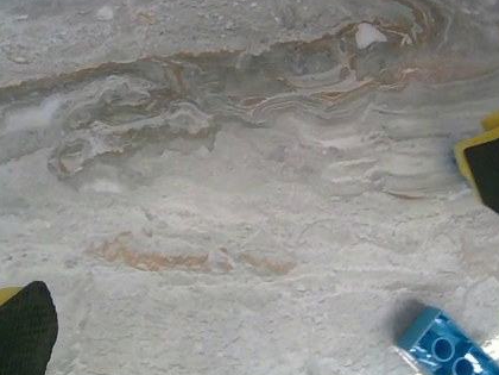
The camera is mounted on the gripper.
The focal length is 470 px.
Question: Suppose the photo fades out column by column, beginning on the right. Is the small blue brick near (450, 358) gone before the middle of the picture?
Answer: yes

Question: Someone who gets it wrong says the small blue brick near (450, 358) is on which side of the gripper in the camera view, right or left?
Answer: left

